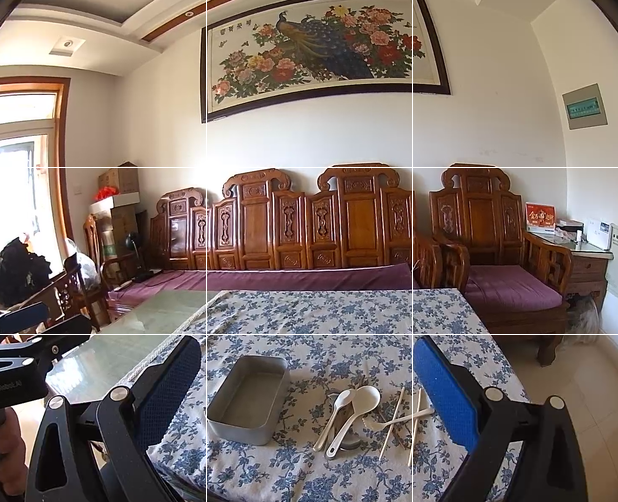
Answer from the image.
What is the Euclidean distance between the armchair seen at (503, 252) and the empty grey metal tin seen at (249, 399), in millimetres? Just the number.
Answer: 1664
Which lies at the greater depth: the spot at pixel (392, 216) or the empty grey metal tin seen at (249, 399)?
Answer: spot at pixel (392, 216)
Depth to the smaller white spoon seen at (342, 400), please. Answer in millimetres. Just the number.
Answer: 423
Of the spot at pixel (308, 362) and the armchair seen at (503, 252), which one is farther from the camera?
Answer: armchair seen at (503, 252)
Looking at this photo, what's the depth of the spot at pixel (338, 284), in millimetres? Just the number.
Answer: 1339
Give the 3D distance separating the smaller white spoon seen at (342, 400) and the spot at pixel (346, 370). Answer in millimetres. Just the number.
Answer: 130
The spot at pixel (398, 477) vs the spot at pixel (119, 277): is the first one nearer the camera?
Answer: Yes
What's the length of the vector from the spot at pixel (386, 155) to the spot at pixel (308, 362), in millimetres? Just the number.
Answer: 1389
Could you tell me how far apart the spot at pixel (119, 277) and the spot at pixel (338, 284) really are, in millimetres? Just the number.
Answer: 1645
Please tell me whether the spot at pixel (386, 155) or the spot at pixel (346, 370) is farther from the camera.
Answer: spot at pixel (386, 155)
